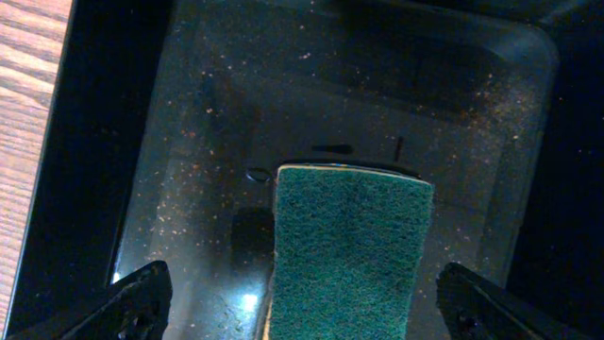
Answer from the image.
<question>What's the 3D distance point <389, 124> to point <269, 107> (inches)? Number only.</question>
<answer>2.1</answer>
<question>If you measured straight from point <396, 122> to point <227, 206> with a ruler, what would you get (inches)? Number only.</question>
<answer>3.3</answer>
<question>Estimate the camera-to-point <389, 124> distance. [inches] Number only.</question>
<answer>5.3</answer>
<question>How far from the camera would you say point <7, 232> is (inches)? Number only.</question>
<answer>5.7</answer>
